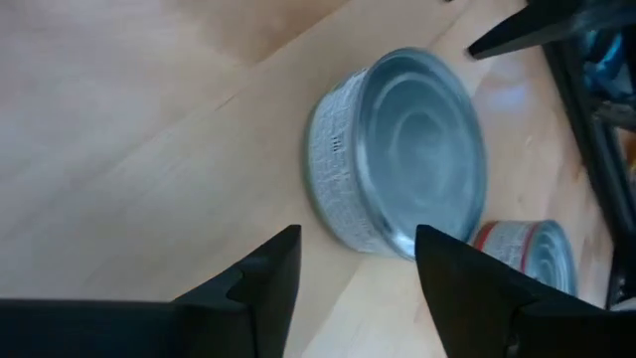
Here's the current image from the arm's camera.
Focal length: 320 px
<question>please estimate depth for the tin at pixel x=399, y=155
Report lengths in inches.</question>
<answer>It's 4.5 inches away.</answer>
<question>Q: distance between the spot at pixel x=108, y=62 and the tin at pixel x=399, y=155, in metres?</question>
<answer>The distance is about 0.093 metres.</answer>
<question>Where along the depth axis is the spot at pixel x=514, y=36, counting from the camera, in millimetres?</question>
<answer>Close to 127 millimetres.</answer>
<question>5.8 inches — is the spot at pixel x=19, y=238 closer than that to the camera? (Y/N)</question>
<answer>Y</answer>
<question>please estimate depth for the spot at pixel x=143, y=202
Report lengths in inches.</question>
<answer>3.5 inches or so.</answer>
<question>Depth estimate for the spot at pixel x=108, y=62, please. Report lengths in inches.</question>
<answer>3.4 inches or so.</answer>
